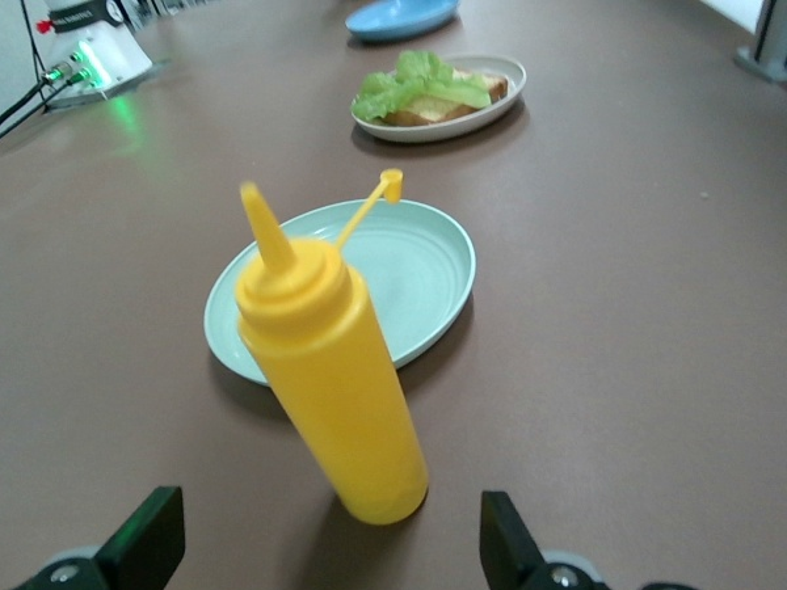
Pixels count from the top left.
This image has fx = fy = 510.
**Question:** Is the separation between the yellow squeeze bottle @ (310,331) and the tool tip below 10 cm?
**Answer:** Yes

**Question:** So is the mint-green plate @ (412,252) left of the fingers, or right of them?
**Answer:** right

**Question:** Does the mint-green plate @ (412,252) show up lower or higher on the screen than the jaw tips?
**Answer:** Higher

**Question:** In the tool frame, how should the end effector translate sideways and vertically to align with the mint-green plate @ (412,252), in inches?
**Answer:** right: 1.8, up: 3.2

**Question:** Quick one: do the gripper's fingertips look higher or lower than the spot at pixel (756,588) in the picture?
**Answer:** Higher

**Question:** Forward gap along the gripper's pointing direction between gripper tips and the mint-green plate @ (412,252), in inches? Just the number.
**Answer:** 9.4

